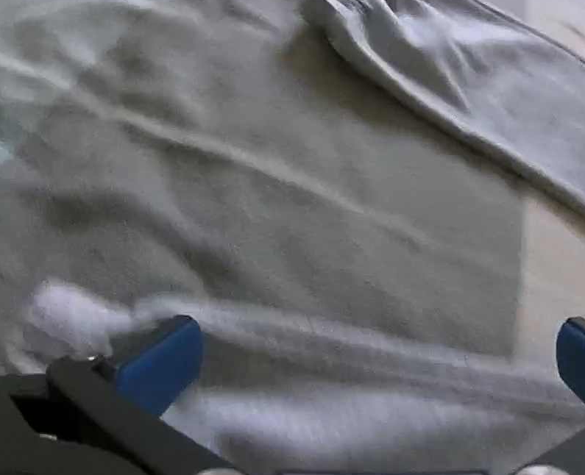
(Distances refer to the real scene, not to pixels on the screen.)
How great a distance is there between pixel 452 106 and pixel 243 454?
221 millimetres

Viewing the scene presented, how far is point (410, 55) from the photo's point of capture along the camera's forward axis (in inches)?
11.96

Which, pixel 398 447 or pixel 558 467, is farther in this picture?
pixel 398 447

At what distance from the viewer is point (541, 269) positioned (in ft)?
0.812

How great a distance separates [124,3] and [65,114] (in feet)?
0.300

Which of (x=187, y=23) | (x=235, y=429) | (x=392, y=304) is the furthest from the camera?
(x=187, y=23)

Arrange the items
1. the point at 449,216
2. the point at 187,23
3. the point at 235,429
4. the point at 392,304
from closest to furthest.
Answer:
the point at 235,429, the point at 392,304, the point at 449,216, the point at 187,23

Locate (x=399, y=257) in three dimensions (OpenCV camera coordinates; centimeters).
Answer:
(4.6, 0.9, 23.2)

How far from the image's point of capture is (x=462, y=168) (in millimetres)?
274

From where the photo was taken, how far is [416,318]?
21.7cm

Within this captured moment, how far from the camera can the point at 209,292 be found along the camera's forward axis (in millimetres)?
205

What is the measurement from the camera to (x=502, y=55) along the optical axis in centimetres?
34.4

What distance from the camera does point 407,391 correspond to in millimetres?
198

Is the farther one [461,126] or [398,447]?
[461,126]

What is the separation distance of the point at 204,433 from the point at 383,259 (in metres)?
0.105

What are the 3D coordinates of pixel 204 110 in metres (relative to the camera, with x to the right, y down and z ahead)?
(-0.043, -0.059, 0.255)

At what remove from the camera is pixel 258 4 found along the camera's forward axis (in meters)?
0.313

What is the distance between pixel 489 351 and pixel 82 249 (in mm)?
169

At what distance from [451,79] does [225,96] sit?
0.136m

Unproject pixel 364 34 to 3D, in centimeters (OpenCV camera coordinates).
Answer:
(4.0, -11.9, 30.5)

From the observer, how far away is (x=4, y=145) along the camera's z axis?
218mm

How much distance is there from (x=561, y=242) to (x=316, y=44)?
0.177m

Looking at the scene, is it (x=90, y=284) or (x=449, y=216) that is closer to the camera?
(x=90, y=284)
